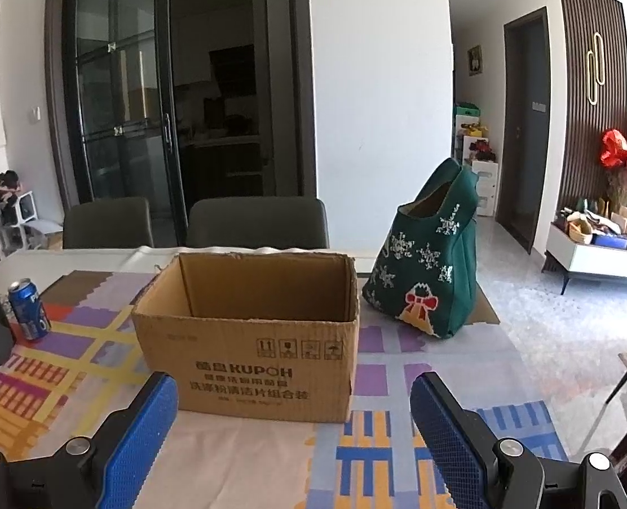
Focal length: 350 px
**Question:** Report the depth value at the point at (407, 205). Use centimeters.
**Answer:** 50 cm

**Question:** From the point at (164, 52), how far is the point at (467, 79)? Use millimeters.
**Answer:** 3792 mm

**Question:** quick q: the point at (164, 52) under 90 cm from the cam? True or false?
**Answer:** false

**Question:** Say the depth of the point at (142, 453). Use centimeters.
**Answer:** 8 cm

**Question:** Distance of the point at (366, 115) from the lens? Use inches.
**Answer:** 55 in

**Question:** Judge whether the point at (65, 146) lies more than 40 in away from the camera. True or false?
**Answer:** true

